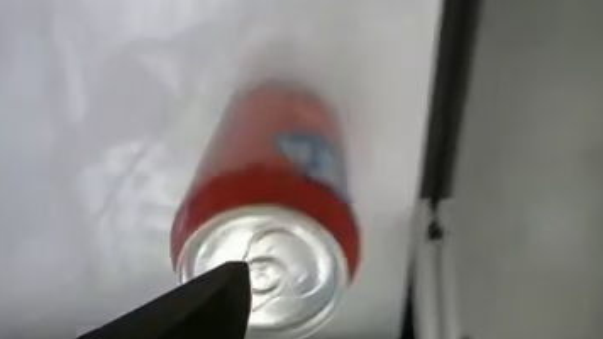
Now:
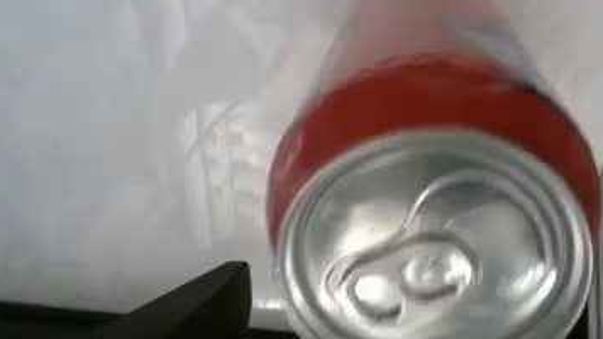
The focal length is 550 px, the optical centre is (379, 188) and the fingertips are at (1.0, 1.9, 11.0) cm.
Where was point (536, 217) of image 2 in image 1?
[314, 251]
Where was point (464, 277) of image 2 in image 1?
[279, 281]
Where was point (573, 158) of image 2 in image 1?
[339, 221]
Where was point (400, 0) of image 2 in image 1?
[253, 113]
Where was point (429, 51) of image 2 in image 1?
[261, 160]
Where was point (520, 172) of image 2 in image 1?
[308, 228]
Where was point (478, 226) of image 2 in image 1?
[285, 255]
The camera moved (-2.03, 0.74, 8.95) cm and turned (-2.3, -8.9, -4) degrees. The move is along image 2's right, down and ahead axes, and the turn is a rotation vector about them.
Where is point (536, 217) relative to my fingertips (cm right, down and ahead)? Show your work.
Same point in image 1: (314, 251)
Lens distortion: small
Without the rotation = (314, 251) rotated by (2.3, 8.9, 4) degrees = (396, 227)
Disparity in x = 396 − 536 = -140 px
Pixels from centre = 396 − 379 = 17 px
Depth = (focal length × move right − pixels from centre × move ahead) / disparity = (550 × (-2.03) − 17 × 8.95) / (-140) = (-1116.5 − 152.15) / (-140) = -1268.65 / (-140) = 9.1 cm
Right of the camera = (x − centre x) × depth / focal length = (536 − 379) × 9.1 / 550 = 2.6 cm
Down from the camera = (y − centre y) × depth / focal length = (217 − 188) × 9.1 / 550 = 0.5 cm
Offset = (right, down, depth) − fingertips = (2.6, 0.5, 9.1) − (1.0, 1.9, 11.0) = (1.6, -1.4, -1.9) cm
Between the fingers? no
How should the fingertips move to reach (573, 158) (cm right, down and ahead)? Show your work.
Same point in image 1: (339, 221)
Lens distortion: small
Without the rotation = (339, 221) rotated by (2.3, 8.9, 4) degrees = (423, 199)
Disparity in x = 423 − 573 = -150 px
Pixels from centre = 423 − 379 = 44 px
Depth = (focal length × move right − pixels from centre × move ahead) / disparity = (550 × (-2.03) − 44 × 8.95) / (-150) = (-1116.5 − 393.8) / (-150) = -1510.3 / (-150) = 10.1 cm
Right of the camera = (x − centre x) × depth / focal length = (573 − 379) × 10.1 / 550 = 3.6 cm
Down from the camera = (y − centre y) × depth / focal length = (158 − 188) × 10.1 / 550 = -0.6 cm
Offset = (right, down, depth) − fingertips = (3.6, -0.6, 10.1) − (1.0, 1.9, 11.0) = (2.6, -2.5, -0.9) cm
Between the fingers? no
